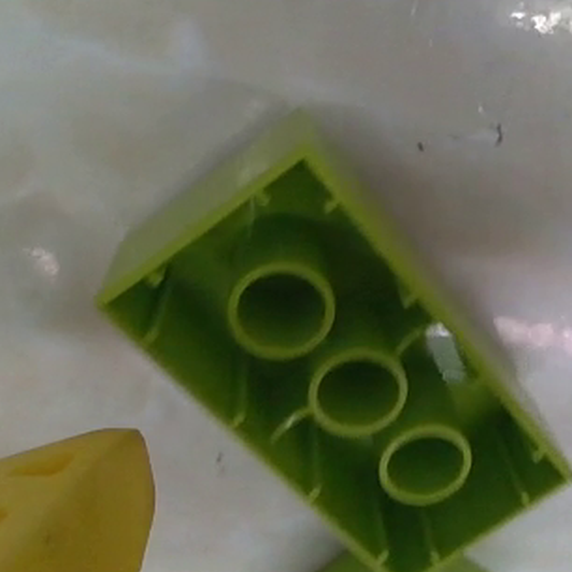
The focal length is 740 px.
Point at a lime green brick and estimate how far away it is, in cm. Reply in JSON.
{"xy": [277, 294], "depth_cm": 9.8}
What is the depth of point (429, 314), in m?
0.098
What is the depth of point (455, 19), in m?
0.102
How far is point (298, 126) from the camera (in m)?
0.096
